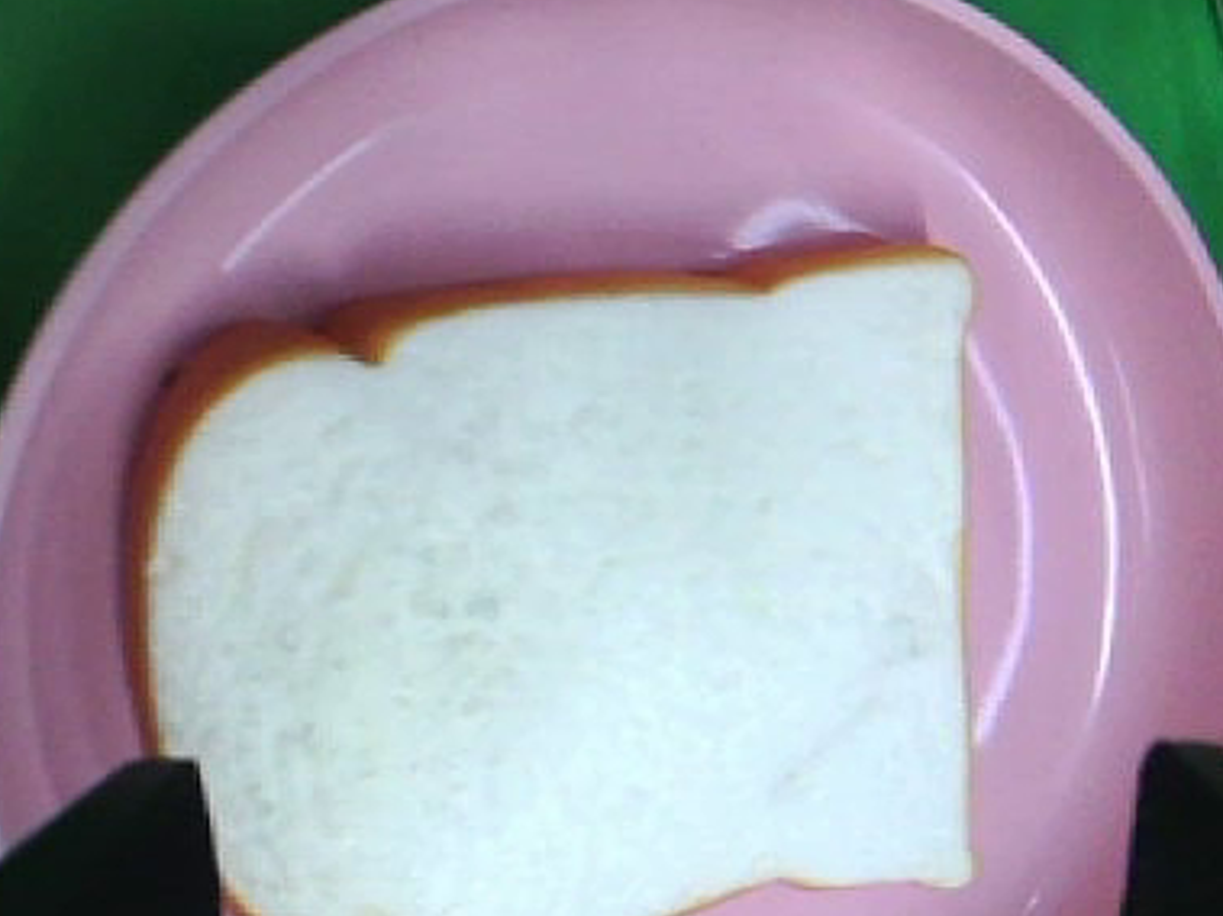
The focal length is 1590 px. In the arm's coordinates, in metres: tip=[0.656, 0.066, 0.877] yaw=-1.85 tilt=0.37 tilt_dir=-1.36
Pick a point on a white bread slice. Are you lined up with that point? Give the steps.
White bread slice: at (550, 588)
Where the gripper would land: (399, 524)
Error right in the picture ≈ 0.021 m
Error up in the picture ≈ -0.011 m
Picture right, in the arm's axes = (cos(yaw), sin(yaw)) = (cos(-1.85), sin(-1.85)) = (-0.276, -0.961)
Picture up, in the arm's axes = (-sin(yaw), cos(yaw)) = (0.961, -0.276)
Move = error right * picture right + error up * picture up = 0.021 * (-0.276, -0.961) + (-0.011) * (0.961, -0.276) = (-0.016, -0.017) m
Goal = tip + move = (0.656, 0.066) + (-0.016, -0.017) = (0.640, 0.049) m
Distance to move = sqrt((-0.016)^2 + (-0.017)^2) = 0.023 m
Lined up (within 0.02 m)? 0.023 >= 0.02, so no
